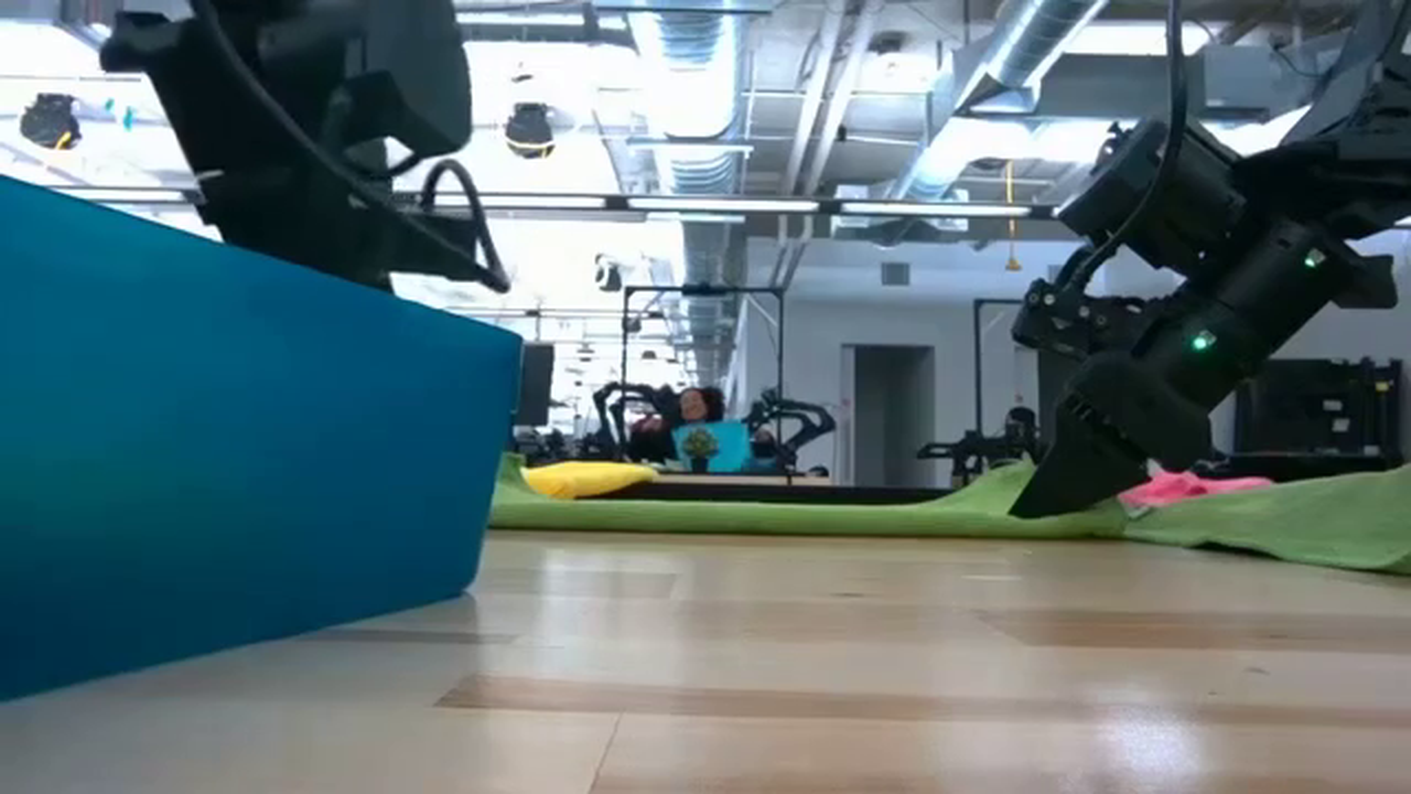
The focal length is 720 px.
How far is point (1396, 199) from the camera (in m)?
0.348
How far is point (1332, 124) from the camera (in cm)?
37.1
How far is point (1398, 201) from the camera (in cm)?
35.0
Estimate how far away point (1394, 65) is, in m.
0.365
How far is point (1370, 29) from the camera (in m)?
0.387
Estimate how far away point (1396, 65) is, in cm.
36.5
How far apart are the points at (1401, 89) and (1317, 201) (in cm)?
6.3
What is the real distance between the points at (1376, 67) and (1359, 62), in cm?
2.1
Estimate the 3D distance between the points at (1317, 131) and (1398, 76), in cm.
3.9
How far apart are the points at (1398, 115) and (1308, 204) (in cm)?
5.1
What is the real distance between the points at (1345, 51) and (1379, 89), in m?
0.068
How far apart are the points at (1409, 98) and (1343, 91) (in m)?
0.034
